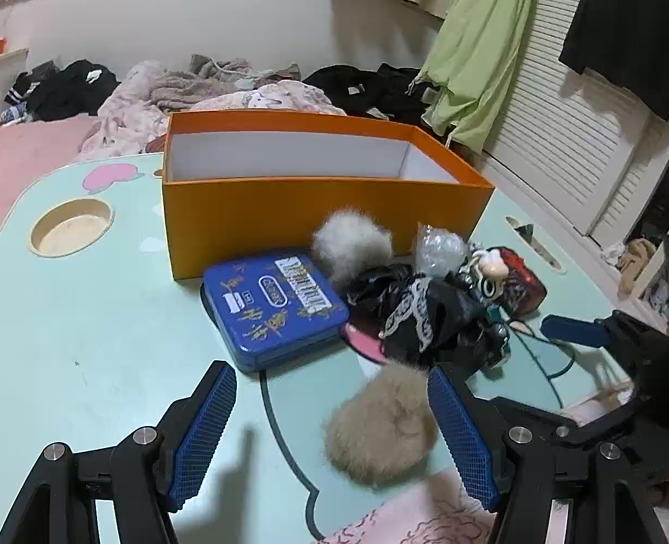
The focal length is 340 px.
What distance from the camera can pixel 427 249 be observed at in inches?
8.65

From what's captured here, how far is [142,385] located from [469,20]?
1.294 meters

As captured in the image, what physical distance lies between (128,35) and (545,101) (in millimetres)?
1520

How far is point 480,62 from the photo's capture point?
0.886m

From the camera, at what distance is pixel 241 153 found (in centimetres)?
28.7

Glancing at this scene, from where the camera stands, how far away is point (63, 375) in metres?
0.129

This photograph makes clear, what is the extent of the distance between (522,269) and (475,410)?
0.188 meters

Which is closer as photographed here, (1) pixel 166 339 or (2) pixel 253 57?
(1) pixel 166 339

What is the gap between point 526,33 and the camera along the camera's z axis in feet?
2.692

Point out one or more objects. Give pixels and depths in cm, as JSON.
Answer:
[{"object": "open orange cardboard box", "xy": [321, 209], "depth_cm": 20.7}, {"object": "beige fur pom-pom", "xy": [381, 429], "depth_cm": 12.8}, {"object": "flat blue printed tin", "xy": [277, 308], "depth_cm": 17.2}, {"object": "pale mint tabletop", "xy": [58, 352], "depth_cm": 13.7}]

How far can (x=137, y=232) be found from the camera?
0.223m

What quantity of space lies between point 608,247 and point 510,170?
456mm

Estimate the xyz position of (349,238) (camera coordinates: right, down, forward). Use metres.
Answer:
(0.009, -0.019, 0.195)

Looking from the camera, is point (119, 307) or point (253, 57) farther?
point (253, 57)

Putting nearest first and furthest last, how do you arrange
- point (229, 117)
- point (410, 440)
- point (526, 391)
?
point (410, 440)
point (526, 391)
point (229, 117)

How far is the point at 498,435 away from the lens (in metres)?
0.072

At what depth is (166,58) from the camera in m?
0.998

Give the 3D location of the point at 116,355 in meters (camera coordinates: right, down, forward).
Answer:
(-0.117, 0.044, 0.150)
